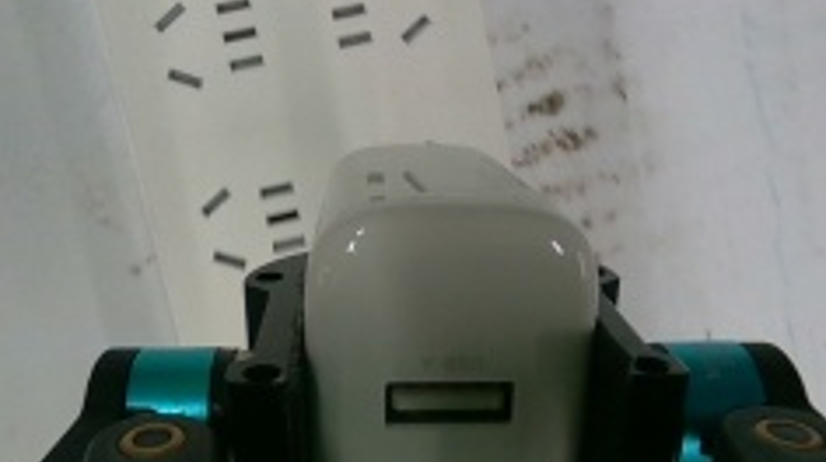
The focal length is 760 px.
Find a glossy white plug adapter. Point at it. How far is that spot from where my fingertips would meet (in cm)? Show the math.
Where the fingertips would meet: at (409, 362), depth ≈ 11.2 cm
Glossy white plug adapter: at (449, 295), depth ≈ 8.4 cm
Forward = object depth - fingertip depth = 8.4 - 11.2 = -2.8 cm
Right of the fingertips ≈ 0.2 cm
Down from the fingertips ≈ -0.9 cm
Total distance = √(forward² + right² + down²) = √((-2.8)² + 0.2² + (-0.9)²) = 2.9 cm
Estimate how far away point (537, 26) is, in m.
0.203
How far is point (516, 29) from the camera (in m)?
0.202
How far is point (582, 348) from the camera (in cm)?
8.8
